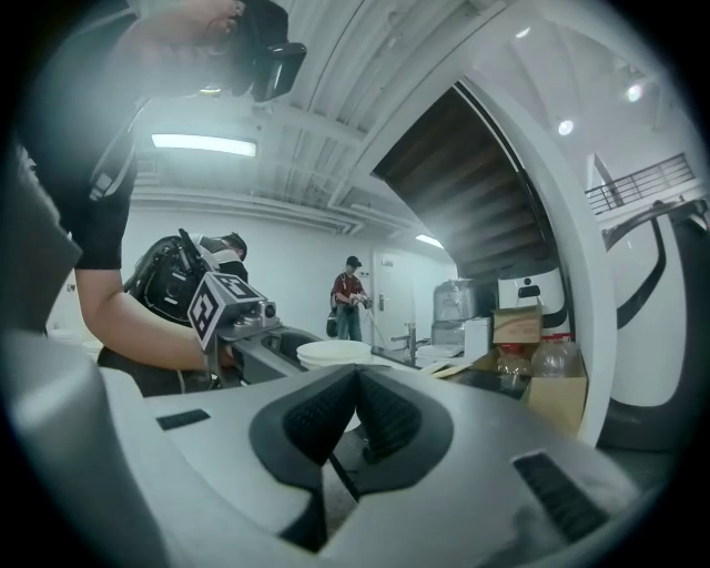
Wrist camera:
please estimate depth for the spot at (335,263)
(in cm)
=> About 287.2 centimetres.
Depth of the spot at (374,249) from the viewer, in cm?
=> About 328.5 centimetres.
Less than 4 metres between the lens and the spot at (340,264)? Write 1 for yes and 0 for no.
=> 1
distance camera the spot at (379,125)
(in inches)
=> About 46.8 inches.
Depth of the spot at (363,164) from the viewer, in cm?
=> About 164.3 centimetres.
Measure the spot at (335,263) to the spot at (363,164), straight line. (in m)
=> About 1.630 metres.
